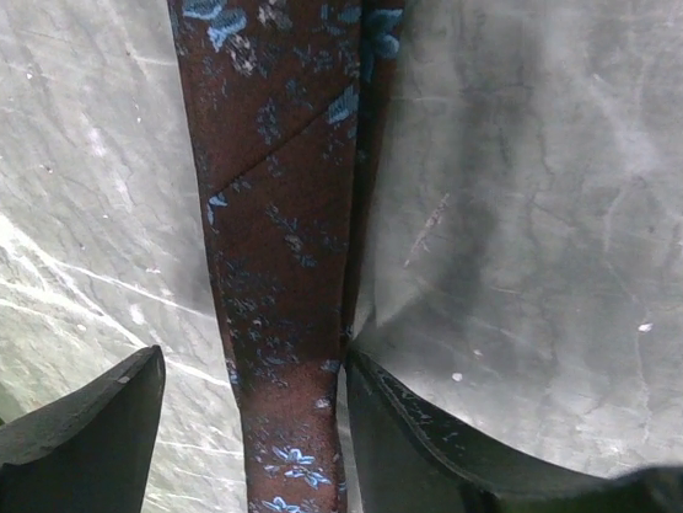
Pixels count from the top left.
Operator: whats the distance to the dark brown speckled fabric necktie from the gripper fingers
A: 5.3 cm
B: 8.2 cm
C: 3.4 cm
Robot: B
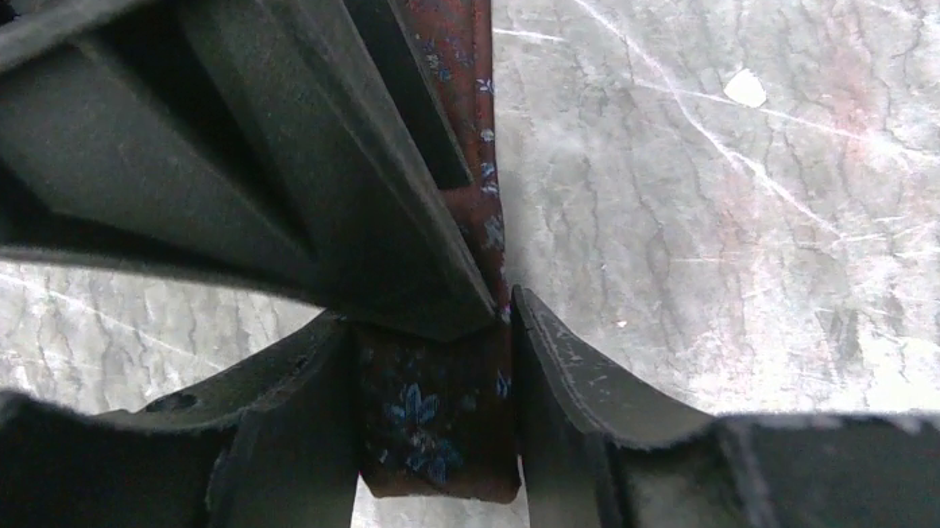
Operator: whats the distance to the dark brown speckled fabric necktie from the gripper fingers
A: 5.8 cm
B: 11.3 cm
C: 1.6 cm
D: 3.0 cm
Robot: D
